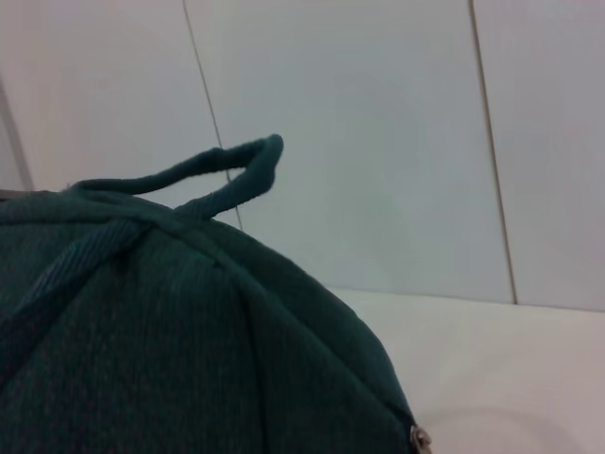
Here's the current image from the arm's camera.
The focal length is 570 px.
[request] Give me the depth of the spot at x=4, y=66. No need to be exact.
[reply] Around 110 cm.
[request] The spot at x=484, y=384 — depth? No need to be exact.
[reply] Looks like 43 cm.
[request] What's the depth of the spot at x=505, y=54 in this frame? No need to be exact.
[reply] It's roughly 44 cm from the lens.
